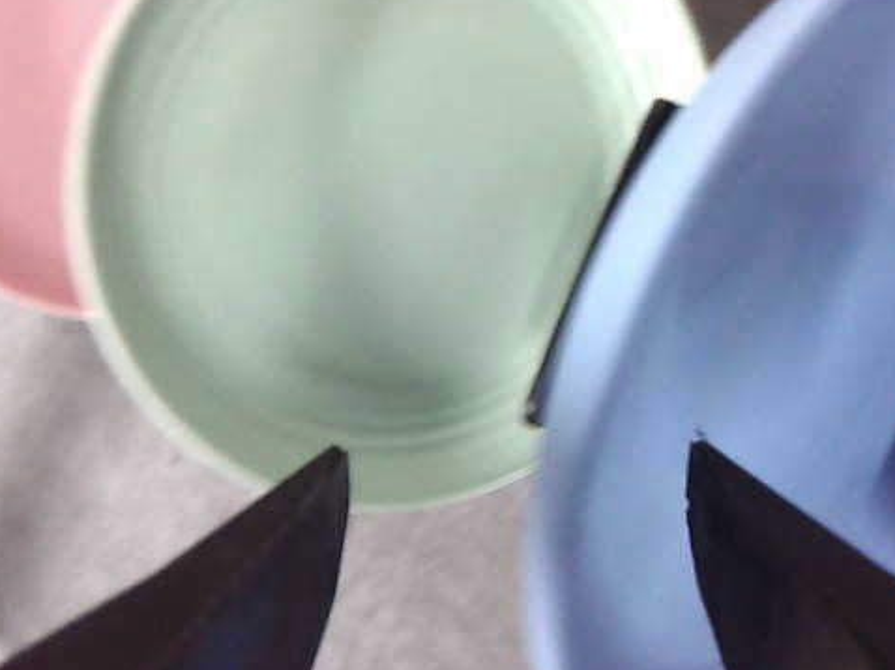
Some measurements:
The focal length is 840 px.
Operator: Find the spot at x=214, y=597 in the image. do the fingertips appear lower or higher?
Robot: In the image, the fingertips appear higher than the spot at x=214, y=597.
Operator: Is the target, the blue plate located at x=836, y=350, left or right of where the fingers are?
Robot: Confirmed: right.
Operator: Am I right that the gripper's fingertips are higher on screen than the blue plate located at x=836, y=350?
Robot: No.
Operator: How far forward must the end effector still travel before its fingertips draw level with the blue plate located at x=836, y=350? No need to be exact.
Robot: 8 cm in the pointing direction.
